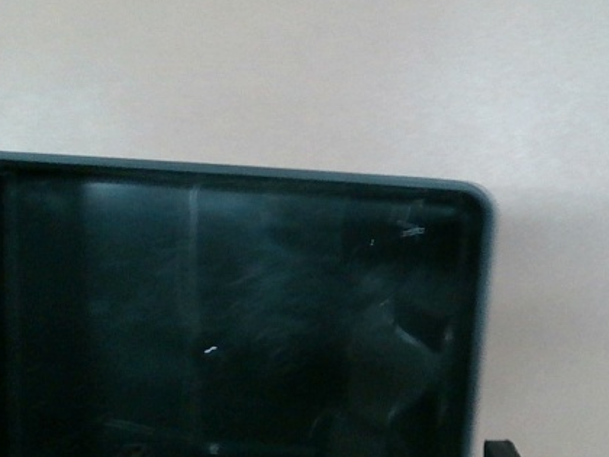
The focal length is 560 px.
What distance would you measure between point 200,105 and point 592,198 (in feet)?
0.776

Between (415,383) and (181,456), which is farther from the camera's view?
(181,456)

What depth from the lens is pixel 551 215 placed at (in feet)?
0.998

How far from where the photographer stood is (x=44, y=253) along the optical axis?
0.390 meters

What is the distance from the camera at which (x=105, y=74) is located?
1.211 ft

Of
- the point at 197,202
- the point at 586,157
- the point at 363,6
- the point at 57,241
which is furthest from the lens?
the point at 57,241

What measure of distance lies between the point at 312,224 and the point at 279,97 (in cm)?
7.8

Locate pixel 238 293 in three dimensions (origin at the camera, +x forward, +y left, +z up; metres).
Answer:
(0.354, 0.040, -0.041)

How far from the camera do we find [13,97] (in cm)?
38.9

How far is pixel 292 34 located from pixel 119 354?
23.4 cm

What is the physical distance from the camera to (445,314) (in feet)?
1.049

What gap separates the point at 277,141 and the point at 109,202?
0.387ft

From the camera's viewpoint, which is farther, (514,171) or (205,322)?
(205,322)

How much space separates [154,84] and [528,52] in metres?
0.224

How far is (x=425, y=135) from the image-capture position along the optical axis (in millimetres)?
319

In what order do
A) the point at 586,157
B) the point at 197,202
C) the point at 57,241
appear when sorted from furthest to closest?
the point at 57,241 → the point at 197,202 → the point at 586,157

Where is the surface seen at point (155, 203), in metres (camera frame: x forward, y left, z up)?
(0.363, 0.093, 0.015)

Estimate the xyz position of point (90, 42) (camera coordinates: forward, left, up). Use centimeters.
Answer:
(36.9, 13.4, 11.7)

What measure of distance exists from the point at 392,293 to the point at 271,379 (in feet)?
0.313

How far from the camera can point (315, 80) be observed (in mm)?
333

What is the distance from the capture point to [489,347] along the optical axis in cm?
32.2

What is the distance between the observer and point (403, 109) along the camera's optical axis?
0.321 meters

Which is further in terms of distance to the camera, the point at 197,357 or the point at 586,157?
the point at 197,357
